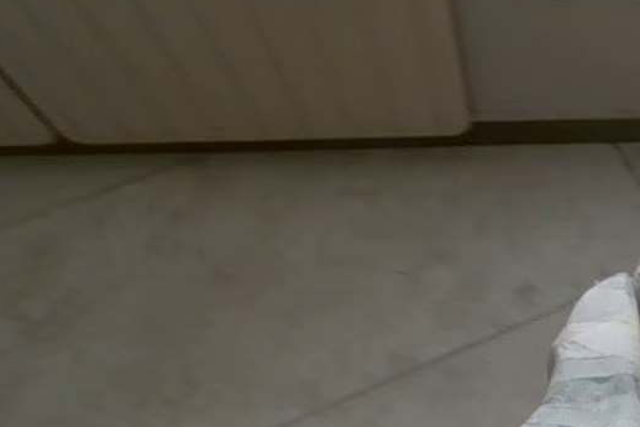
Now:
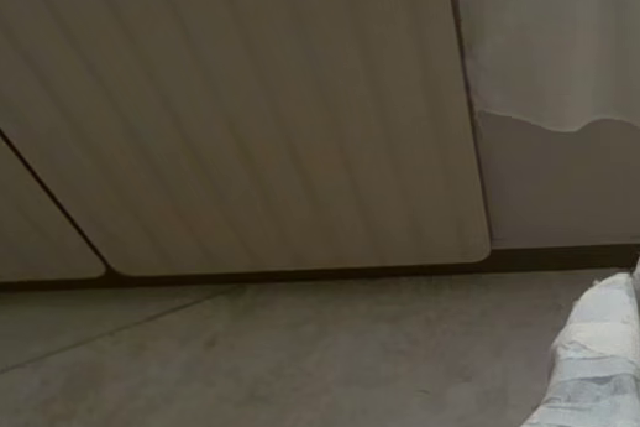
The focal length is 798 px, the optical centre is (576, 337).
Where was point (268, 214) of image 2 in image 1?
[227, 80]
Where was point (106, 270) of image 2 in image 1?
[56, 137]
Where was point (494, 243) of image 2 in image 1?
[474, 115]
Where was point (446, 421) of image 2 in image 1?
[424, 304]
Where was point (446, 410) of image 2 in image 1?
[424, 292]
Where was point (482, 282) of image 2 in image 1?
[460, 156]
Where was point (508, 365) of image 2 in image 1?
[488, 246]
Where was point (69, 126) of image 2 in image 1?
out of view
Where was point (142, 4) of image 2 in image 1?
out of view
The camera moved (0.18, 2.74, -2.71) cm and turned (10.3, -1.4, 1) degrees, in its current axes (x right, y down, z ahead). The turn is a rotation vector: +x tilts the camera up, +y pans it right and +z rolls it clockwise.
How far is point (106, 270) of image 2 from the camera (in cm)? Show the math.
Same point in image 1: (56, 137)
Lens distortion: too large to triangulate
Depth: about 88.2 cm
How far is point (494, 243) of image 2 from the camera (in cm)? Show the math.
Same point in image 1: (474, 115)
Lens distortion: small
Without the rotation = (474, 115) rotated by (-10.3, 1.4, -1) degrees = (494, 266)
Parallax in y = 266 - 243 = 23 px
Pixels from centre = 266 - 337 = -71 px
Depth = (focal length * move down - pixels from centre * move ahead) / parallax = (798 * 2.74 - (-71) * (-2.71)) / 23 = (2186.52 - 192.41) / 23 = 1994.11 / 23 = 86.7 cm
